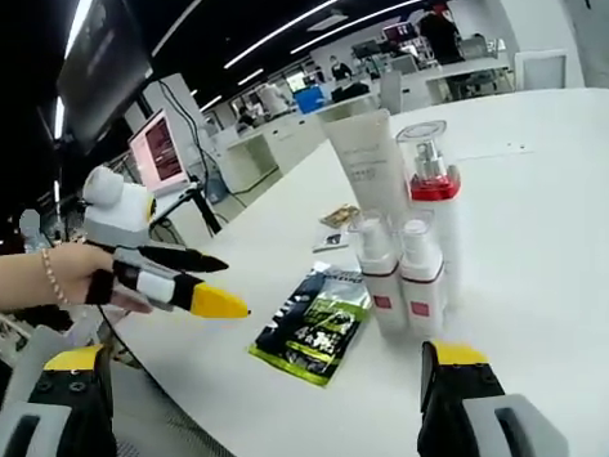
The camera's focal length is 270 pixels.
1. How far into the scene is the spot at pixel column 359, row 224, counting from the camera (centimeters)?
Maybe 19.7 centimeters.
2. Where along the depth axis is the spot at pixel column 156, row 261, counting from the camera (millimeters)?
Estimated at 277 millimeters.
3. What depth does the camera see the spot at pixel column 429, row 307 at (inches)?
It's roughly 7.2 inches from the lens.
